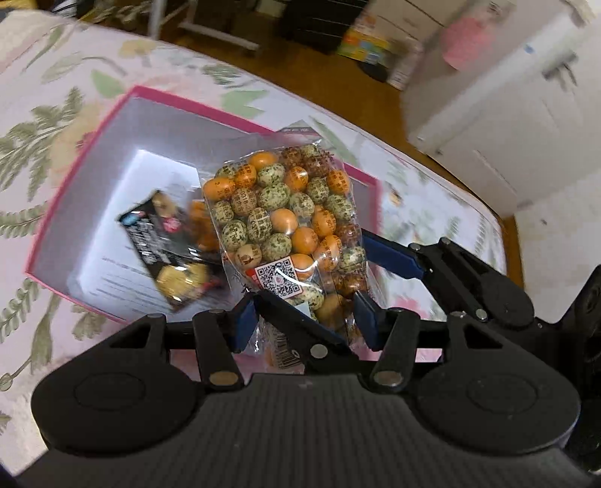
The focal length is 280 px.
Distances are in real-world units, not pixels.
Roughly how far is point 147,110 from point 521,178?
1803 mm

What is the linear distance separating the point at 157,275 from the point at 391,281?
310 millimetres

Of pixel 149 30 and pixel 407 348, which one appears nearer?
pixel 407 348

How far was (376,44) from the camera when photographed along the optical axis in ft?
4.459

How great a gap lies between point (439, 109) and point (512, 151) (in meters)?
0.492

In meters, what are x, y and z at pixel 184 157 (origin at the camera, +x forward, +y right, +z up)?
(0.306, -0.142, 0.089)

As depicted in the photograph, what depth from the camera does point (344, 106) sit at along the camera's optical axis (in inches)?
48.82

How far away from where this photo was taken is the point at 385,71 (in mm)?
1527

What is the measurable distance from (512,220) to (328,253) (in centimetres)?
202.5

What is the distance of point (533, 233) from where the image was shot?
4.492 feet

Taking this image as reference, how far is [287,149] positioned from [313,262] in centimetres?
7.4

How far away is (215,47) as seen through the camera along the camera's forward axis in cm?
100.5

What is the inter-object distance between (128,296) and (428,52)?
1.839 meters

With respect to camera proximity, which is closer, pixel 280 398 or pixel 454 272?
pixel 280 398

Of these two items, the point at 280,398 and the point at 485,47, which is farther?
the point at 485,47

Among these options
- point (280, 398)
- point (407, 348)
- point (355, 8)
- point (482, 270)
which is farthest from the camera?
point (355, 8)

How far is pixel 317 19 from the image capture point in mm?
1135

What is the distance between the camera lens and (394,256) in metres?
0.165

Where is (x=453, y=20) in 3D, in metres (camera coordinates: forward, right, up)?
(1.123, 0.888, 1.250)

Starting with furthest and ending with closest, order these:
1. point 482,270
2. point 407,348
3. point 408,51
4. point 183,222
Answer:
point 408,51 > point 183,222 > point 482,270 > point 407,348

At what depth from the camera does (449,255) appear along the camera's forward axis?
163 mm

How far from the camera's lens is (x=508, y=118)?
1.004 meters

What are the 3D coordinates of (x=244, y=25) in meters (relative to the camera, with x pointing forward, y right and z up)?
(1.147, -0.308, 1.073)
